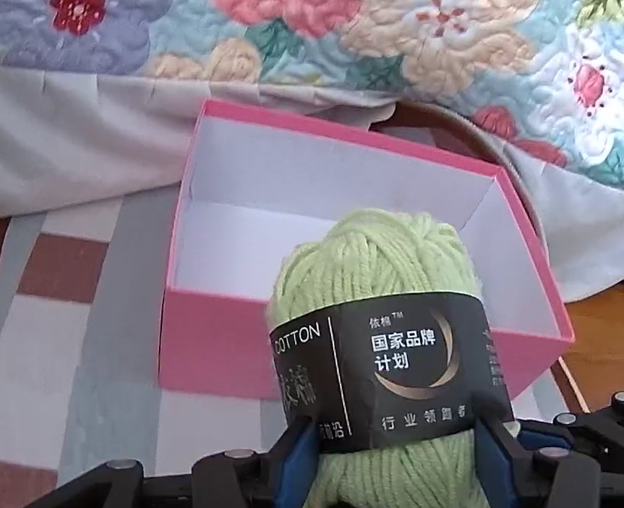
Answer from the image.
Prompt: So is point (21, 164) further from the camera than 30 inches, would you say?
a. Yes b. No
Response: b

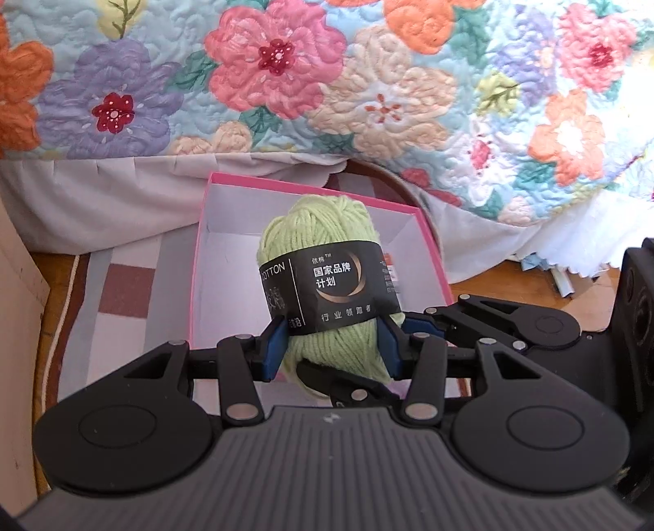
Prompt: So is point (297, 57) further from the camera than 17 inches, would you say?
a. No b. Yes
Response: a

